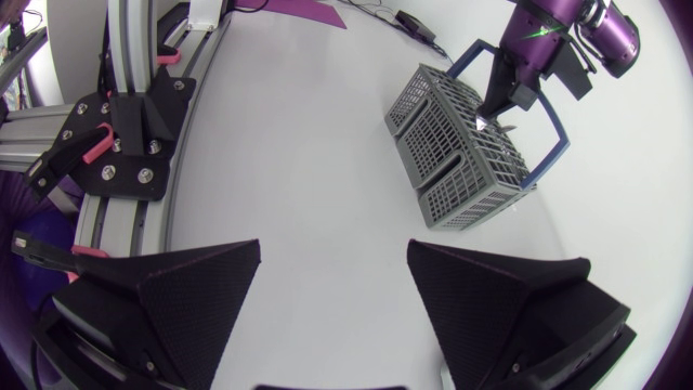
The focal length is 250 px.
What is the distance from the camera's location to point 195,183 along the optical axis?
0.219 m

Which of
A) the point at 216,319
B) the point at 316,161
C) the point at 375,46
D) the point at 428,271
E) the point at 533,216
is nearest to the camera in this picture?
the point at 216,319

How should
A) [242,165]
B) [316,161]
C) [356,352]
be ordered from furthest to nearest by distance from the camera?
[316,161]
[242,165]
[356,352]

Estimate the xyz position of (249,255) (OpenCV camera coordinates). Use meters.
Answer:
(-0.037, 0.031, 0.098)

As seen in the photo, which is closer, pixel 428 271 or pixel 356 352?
pixel 428 271

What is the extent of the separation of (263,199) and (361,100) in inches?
10.48

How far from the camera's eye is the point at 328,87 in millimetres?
402

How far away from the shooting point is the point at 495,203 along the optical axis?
247 mm

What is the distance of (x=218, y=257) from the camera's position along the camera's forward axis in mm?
74

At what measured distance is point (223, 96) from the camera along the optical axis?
29.8 cm

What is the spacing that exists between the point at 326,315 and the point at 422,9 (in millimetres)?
1470

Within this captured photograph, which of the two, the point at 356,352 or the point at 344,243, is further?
the point at 344,243

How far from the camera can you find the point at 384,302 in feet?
0.748

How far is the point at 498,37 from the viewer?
27.30 inches

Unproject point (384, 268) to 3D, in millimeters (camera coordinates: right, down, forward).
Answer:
(52, 92, 250)

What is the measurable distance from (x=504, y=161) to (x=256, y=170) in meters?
0.287

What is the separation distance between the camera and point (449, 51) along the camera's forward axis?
942 millimetres

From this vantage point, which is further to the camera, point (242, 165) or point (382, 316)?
point (242, 165)

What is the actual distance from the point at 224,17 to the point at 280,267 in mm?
437

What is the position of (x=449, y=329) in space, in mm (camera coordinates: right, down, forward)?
(41, 53, 70)

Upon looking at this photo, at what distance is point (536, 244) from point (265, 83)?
652 millimetres

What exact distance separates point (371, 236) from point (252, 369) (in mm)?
185

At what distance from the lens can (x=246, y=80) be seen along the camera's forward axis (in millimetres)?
332
